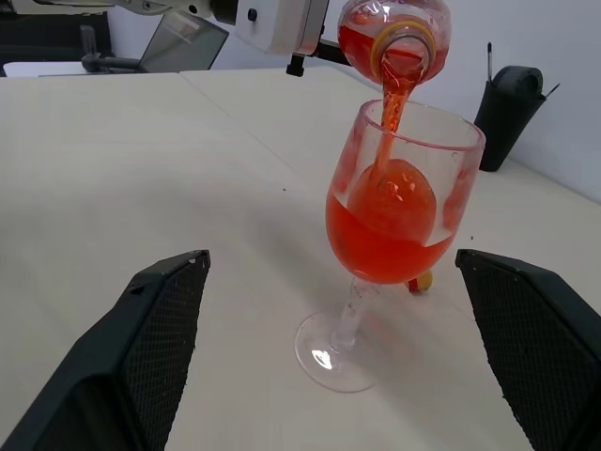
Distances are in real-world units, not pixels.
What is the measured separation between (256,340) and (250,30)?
0.197 m

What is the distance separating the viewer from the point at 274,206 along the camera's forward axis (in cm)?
39.7

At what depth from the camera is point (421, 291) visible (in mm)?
333

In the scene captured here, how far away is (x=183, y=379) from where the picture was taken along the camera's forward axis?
0.084m

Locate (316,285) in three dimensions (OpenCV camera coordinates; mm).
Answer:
(13, 51, 317)

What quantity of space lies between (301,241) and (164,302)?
11.25 inches

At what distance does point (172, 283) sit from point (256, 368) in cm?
19.0

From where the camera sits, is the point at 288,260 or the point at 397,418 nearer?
the point at 397,418

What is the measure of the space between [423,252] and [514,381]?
0.354ft

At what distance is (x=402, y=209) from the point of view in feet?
0.566

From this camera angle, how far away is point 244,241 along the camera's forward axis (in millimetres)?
346

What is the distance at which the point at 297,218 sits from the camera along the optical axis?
386 mm

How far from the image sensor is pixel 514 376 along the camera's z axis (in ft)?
0.261

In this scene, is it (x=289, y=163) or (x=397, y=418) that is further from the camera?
(x=289, y=163)

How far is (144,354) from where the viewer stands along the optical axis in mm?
64

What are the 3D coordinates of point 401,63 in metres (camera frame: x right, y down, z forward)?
(0.050, -0.080, 0.185)

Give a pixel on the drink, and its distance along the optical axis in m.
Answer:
(390, 103), 0.196 m

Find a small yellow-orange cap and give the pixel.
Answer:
[420,282]
